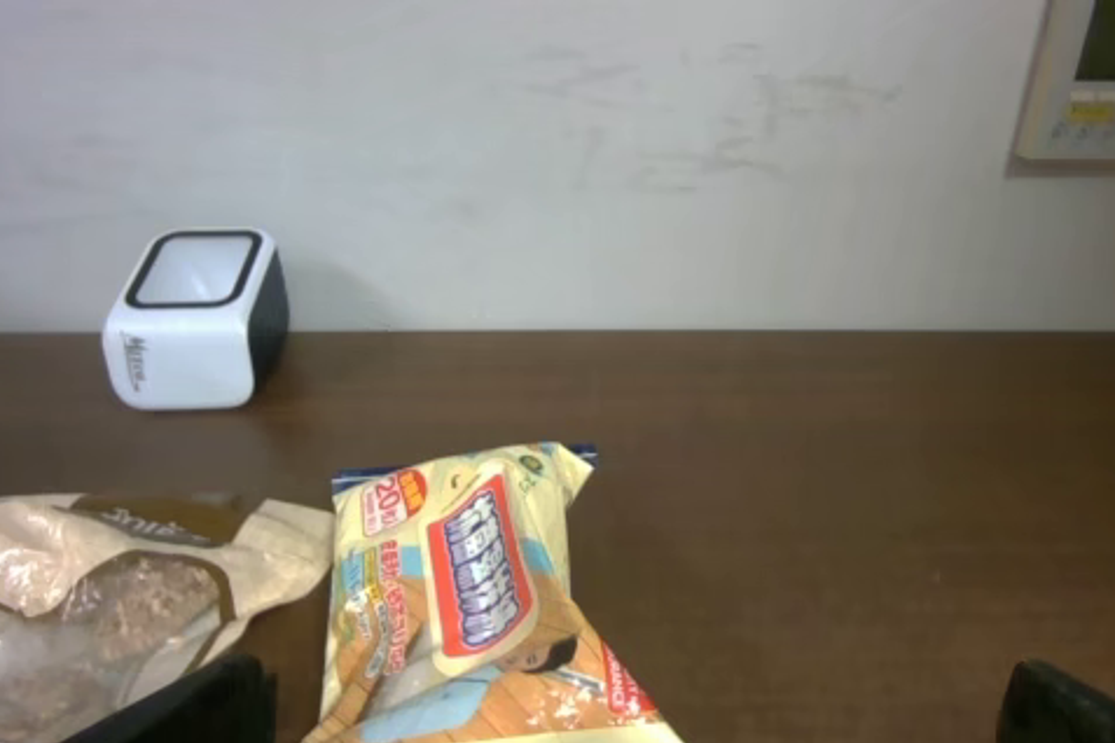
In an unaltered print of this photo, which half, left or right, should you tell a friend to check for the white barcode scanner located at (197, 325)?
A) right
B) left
B
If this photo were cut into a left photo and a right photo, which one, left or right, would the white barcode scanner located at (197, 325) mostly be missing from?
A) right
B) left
A
